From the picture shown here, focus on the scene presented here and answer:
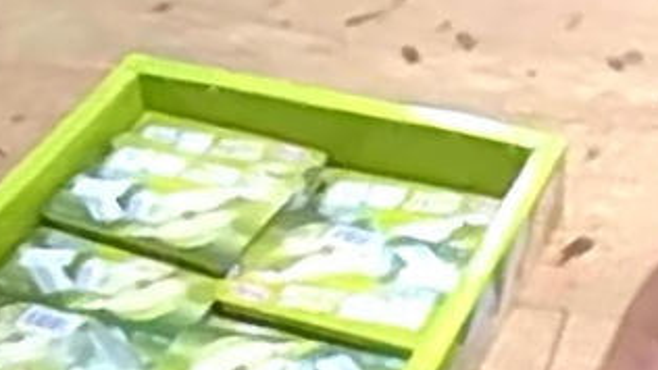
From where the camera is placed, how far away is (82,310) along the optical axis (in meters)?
0.58

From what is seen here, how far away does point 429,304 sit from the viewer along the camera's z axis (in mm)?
561

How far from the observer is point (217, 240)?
1.961ft

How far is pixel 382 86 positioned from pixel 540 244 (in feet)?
0.46

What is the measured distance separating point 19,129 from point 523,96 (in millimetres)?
232

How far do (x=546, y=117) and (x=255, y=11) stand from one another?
6.89 inches

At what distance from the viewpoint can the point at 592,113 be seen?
0.67 meters

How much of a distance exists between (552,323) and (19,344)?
0.20 m

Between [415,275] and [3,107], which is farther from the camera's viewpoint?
[3,107]

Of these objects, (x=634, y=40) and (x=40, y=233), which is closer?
(x=40, y=233)

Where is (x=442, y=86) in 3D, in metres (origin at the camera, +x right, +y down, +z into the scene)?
(0.054, -0.047, 0.713)

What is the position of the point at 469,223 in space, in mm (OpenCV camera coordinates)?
(57, 16, 609)

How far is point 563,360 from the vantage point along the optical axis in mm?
556

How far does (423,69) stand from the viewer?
2.383 ft

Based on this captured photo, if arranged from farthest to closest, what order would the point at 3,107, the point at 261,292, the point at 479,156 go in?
the point at 3,107 > the point at 479,156 > the point at 261,292

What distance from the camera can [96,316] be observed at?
0.58 meters

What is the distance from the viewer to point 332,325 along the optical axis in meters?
0.56

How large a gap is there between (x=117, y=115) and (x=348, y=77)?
0.12 metres

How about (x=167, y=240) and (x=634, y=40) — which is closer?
(x=167, y=240)

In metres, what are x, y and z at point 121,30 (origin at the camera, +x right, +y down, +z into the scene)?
(-0.103, -0.077, 0.764)

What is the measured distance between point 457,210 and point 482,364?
3.29 inches

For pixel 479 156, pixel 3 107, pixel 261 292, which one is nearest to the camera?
pixel 261 292

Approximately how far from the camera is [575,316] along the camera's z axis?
573 mm
